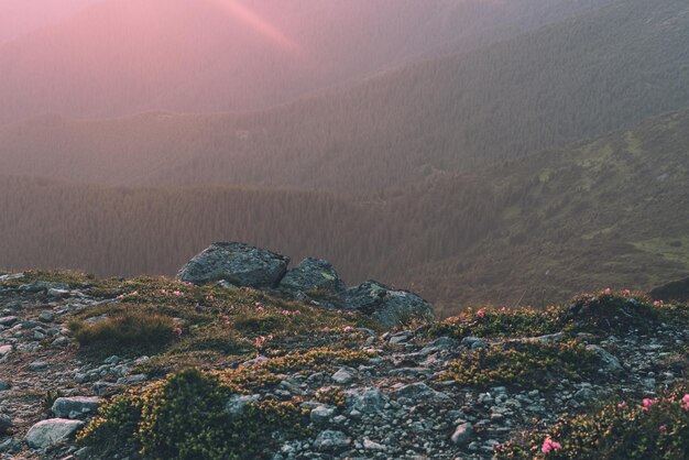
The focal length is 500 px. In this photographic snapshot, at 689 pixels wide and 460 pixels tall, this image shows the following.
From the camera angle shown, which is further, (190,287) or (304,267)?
(304,267)

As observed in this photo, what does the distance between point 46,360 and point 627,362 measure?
14322 millimetres

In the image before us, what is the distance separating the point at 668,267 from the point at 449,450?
86863mm

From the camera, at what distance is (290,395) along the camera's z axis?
31.5ft

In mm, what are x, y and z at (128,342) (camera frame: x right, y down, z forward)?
(-6223, 3246, 14258)

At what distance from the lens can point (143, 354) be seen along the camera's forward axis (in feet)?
44.8

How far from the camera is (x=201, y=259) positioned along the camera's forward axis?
2814 cm

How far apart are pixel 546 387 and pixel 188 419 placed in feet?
21.3

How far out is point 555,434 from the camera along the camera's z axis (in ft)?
24.4

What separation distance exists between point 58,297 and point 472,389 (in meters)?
16.7

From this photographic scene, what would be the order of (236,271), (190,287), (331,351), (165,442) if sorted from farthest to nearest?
(236,271) → (190,287) → (331,351) → (165,442)

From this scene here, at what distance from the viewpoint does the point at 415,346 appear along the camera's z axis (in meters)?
12.3

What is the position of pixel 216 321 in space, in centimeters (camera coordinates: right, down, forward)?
(-429, 307, 1656)

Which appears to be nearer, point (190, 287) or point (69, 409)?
point (69, 409)

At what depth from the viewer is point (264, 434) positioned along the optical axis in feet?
27.6

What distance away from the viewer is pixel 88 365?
13016 millimetres

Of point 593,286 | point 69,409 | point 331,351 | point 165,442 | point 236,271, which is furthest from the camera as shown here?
point 593,286

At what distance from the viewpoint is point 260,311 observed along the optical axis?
18.4 meters

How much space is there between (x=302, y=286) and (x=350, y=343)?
13961mm

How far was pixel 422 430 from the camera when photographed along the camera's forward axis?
8328 mm

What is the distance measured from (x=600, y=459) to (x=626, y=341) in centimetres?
517

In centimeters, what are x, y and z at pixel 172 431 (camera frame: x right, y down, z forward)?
(-292, 342, 839)

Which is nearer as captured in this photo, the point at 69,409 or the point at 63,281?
the point at 69,409
